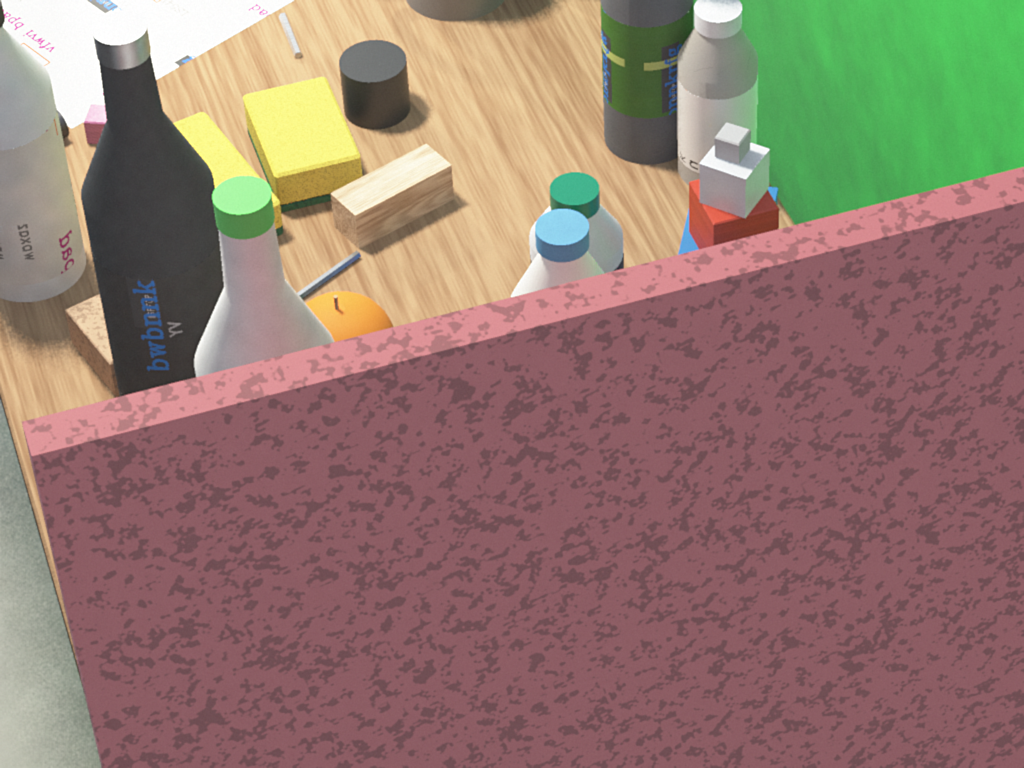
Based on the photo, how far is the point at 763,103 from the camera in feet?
8.549

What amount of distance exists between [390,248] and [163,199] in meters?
0.288

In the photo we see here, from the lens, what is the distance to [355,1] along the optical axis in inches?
81.99

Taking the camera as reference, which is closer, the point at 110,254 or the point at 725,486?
the point at 725,486

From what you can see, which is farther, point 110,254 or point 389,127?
point 389,127

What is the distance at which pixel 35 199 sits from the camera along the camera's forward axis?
1819mm

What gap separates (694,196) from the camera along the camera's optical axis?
5.805 feet

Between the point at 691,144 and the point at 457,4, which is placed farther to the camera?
the point at 457,4

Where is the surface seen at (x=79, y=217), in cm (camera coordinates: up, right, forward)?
(11.0, -28.6, 193.0)

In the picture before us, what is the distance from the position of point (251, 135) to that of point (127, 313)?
31.1 centimetres

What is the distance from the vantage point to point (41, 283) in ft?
6.118

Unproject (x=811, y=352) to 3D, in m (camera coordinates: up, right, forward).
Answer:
(0.013, 0.127, 1.238)

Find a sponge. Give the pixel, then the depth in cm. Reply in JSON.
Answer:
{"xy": [302, 142], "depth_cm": 192.3}

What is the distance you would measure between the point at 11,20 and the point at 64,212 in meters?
0.292

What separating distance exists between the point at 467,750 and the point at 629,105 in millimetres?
670

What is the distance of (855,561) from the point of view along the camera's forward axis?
1.344 m

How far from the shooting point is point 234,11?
208.0 centimetres

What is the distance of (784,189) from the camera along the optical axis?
261.0 centimetres
